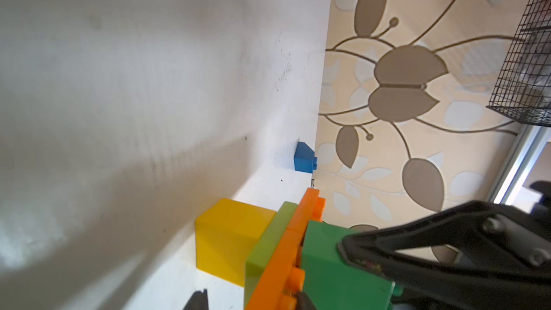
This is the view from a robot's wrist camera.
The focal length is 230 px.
Along the gripper's pointing direction, the green brick located at (344, 285) lies ahead of the fingertips by 0.3 in.
The alignment correction needed for the green brick located at (344, 285) in the tool frame is 1.6 in to the right and 0.1 in up.
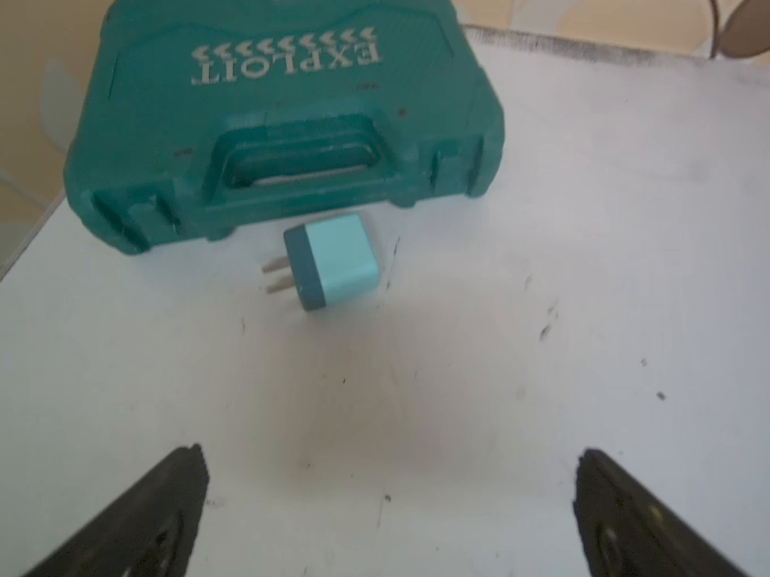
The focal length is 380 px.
Along the gripper's pointing direction, the teal tool case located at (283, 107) lies ahead of the fingertips by 6.6 in.
The alignment correction needed for the teal tool case in the tool frame is 2.4 in to the left and 2.3 in up.
